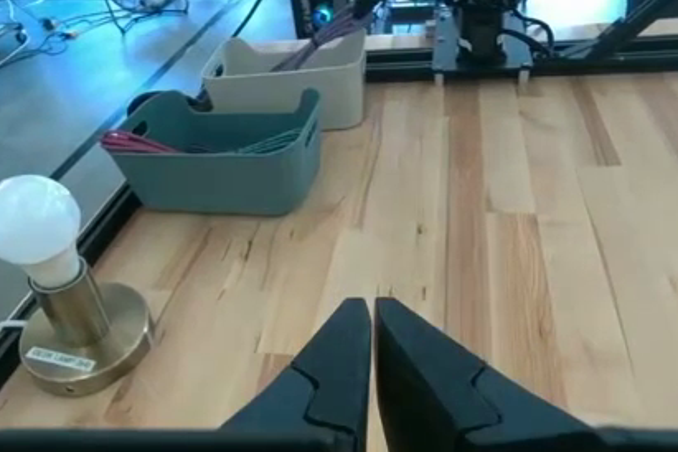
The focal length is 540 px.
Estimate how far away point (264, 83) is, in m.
0.60
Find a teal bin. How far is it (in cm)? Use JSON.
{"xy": [230, 180], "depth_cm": 50.6}
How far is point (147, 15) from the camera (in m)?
4.15
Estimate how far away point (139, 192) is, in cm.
54.7
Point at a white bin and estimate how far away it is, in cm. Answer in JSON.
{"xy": [248, 89], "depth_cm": 61.4}
